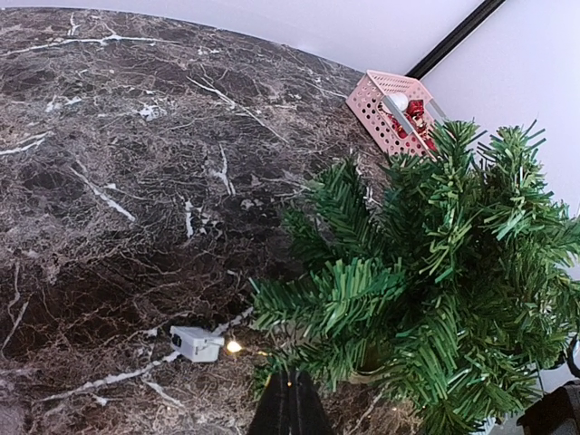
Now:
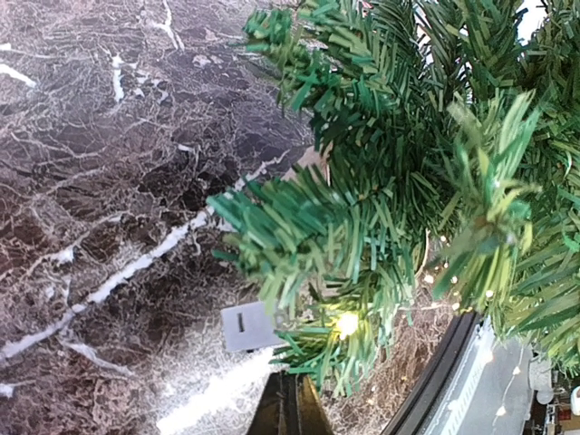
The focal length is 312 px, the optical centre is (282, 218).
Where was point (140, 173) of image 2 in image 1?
[202, 288]
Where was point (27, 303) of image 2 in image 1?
[125, 355]
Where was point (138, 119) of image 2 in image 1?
[202, 250]
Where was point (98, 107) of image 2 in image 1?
[176, 240]
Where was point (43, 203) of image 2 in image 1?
[141, 300]
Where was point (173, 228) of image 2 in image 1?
[219, 324]
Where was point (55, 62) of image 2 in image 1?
[147, 204]
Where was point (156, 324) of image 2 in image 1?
[201, 379]
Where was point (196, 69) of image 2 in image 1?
[242, 211]
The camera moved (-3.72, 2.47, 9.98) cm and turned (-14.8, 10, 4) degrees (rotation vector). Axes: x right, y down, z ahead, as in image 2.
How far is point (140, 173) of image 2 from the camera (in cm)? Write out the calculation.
Same point in image 1: (202, 288)
Lens distortion: too large to triangulate
Estimated depth ≈ 15.8 cm
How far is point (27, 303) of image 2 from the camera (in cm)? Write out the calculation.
Same point in image 1: (125, 355)
Lens distortion: too large to triangulate
Estimated depth ≈ 10.3 cm
